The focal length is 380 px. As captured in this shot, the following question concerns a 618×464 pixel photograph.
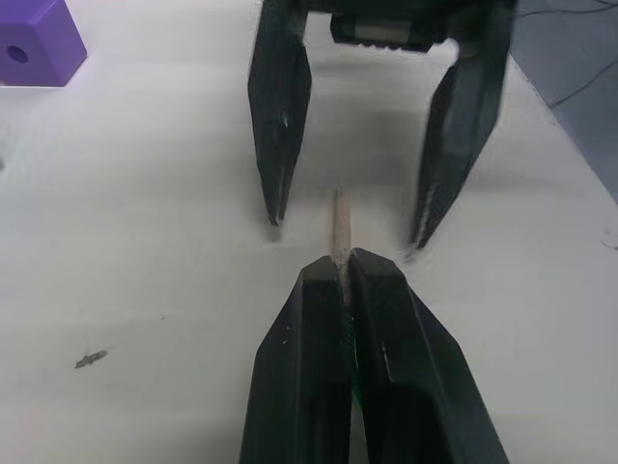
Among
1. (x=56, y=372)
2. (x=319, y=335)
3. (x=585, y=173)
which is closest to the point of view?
(x=319, y=335)

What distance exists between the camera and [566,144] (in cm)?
15.3

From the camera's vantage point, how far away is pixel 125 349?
0.332 feet

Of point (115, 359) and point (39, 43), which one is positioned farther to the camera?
point (39, 43)

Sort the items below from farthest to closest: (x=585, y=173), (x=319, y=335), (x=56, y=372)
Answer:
1. (x=585, y=173)
2. (x=56, y=372)
3. (x=319, y=335)

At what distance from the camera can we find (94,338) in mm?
103

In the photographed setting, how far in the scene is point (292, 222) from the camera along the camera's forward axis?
0.123 meters

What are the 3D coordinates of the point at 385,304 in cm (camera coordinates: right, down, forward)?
(1.4, 1.3, 6.9)

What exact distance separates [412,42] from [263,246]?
82 millimetres

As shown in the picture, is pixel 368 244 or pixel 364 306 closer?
pixel 364 306

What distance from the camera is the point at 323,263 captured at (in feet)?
0.296

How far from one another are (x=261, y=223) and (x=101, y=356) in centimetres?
5.8

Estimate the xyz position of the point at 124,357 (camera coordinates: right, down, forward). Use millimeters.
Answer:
(-49, 33, 100)

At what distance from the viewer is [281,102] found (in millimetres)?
110

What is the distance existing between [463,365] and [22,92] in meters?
0.214

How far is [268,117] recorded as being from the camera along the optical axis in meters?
0.108

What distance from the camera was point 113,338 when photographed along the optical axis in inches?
4.05

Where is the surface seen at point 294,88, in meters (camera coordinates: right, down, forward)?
(-0.005, -0.042, 0.112)

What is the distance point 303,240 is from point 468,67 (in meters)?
0.066

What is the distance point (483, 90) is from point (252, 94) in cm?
6.4

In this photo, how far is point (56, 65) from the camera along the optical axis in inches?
6.49

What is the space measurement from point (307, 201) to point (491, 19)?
7.3 cm

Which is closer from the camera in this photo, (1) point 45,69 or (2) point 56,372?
(2) point 56,372
